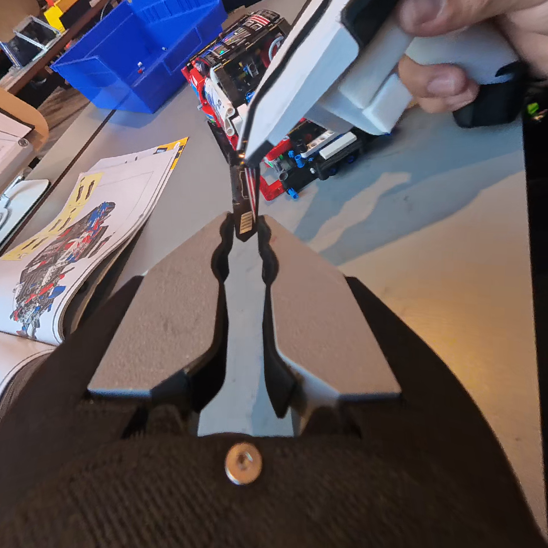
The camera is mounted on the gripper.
How far away does pixel (106, 153) sit from the point where this was shot, in mm? Answer in JSON.
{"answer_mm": 448}
What's the camera depth reading for pixel (523, 255), in mm? Answer in JSON.
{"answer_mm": 158}
Depth to pixel (465, 78), please. Report lengths in mm. Answer in JSON.
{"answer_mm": 163}
Work out how far pixel (543, 47) is from the camera's viewpoint. Report lengths in mm. Answer in JSON.
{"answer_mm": 157}
What is the direct line distance between pixel (93, 61) and pixel (523, 255), in mm? Answer in JSON.
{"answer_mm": 514}
